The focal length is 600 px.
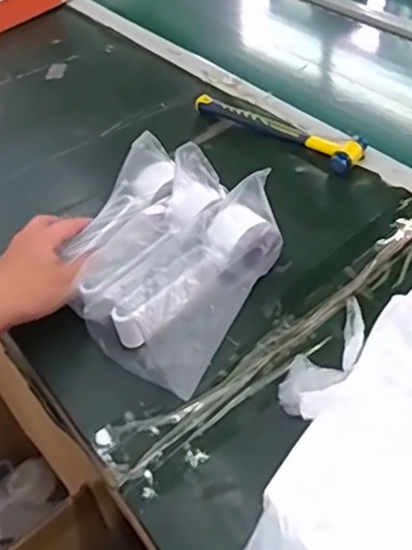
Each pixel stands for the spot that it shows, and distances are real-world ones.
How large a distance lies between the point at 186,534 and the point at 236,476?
0.05 meters

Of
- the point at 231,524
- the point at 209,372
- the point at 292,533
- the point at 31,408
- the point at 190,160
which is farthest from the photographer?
the point at 31,408

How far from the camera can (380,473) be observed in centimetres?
40.8

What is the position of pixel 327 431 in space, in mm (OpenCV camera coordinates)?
(84, 103, 428)

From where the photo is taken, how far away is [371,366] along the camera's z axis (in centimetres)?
45.2

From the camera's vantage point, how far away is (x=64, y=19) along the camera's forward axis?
107.0cm

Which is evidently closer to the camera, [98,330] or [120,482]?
[120,482]

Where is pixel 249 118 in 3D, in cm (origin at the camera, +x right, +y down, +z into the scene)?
(5.5, -20.2, 75.0)

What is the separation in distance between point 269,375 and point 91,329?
0.512ft

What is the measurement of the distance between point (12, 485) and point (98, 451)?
2.090 ft

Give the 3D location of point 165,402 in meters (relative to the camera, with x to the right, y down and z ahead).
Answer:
(-0.029, 0.096, 0.520)

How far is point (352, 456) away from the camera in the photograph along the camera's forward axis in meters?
0.42

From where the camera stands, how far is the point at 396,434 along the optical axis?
0.42m

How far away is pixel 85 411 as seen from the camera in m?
0.53

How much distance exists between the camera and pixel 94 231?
0.60m

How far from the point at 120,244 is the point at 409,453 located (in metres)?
0.29

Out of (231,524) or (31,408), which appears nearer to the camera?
(231,524)

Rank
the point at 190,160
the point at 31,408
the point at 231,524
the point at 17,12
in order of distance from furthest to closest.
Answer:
the point at 17,12 > the point at 31,408 > the point at 190,160 > the point at 231,524

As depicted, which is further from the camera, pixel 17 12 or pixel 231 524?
pixel 17 12

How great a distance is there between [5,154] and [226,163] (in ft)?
0.92

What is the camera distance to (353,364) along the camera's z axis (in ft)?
1.53

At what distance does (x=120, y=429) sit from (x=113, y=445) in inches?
0.48

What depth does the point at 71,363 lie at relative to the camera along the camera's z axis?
56.6cm
